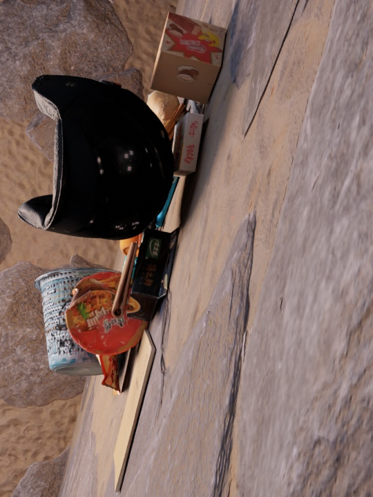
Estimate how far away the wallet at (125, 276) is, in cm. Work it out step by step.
Endpoints: (136, 237), (116, 316)
Physical size ~ 12.5 cm
Size in pixels = sqrt((136 - 116)**2 + (316 - 237)**2) = 81 px
Focal length ~ 630 px
Depth = focal length * physical size / size in pixels = 630 * 12.5 / 81 = 97.2 cm
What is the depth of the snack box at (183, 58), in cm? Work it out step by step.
Endpoints: (199, 20), (178, 97)
Physical size ~ 12.0 cm
Size in pixels = sqrt((199 - 178)**2 + (97 - 20)**2) = 80 px
Depth = focal length * physical size / size in pixels = 630 * 12.0 / 80 = 94.5 cm
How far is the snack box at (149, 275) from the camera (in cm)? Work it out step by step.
Endpoints: (161, 231), (143, 319)
Physical size ~ 13.9 cm
Size in pixels = sqrt((161 - 143)**2 + (319 - 231)**2) = 90 px
Depth = focal length * physical size / size in pixels = 630 * 13.9 / 90 = 97.3 cm
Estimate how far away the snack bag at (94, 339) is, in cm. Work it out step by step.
Endpoints: (98, 288), (104, 386)
Physical size ~ 18.4 cm
Size in pixels = sqrt((104 - 98)**2 + (386 - 288)**2) = 98 px
Depth = focal length * physical size / size in pixels = 630 * 18.4 / 98 = 118.3 cm
